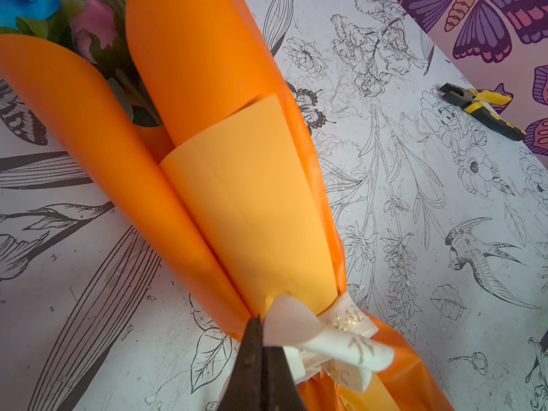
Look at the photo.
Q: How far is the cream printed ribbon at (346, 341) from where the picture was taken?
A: 8.3 centimeters.
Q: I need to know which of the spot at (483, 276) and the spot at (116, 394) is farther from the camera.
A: The spot at (483, 276).
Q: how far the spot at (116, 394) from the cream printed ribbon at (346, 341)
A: 15.2 centimeters.
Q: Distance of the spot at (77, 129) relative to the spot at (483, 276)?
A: 41.5 centimeters.
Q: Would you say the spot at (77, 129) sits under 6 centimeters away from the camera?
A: No.
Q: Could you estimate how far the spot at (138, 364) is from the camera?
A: 14.9 centimeters.
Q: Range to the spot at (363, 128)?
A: 29.9 centimeters.
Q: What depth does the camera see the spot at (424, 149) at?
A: 33.0 centimeters.
